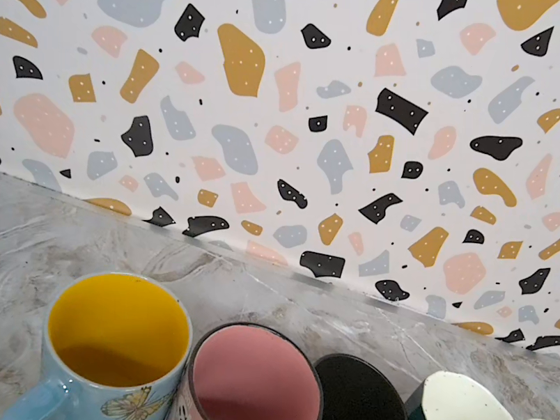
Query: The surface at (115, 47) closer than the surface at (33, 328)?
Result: No
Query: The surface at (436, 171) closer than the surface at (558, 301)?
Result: Yes
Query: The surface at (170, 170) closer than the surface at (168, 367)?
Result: No
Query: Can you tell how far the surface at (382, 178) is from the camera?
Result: 0.522 metres
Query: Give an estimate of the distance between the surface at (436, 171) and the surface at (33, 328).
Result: 0.417 metres
